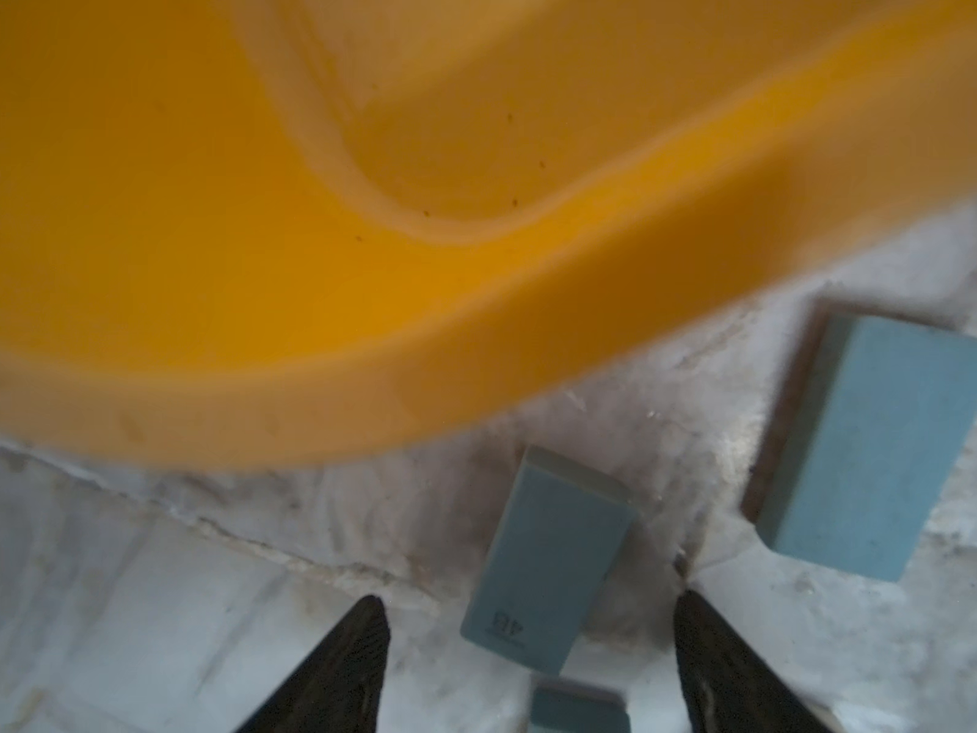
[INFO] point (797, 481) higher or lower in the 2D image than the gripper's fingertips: higher
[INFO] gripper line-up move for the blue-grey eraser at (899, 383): 6 cm right, 6 cm up
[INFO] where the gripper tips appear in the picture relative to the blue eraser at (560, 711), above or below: above
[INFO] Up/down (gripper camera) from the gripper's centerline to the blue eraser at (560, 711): down
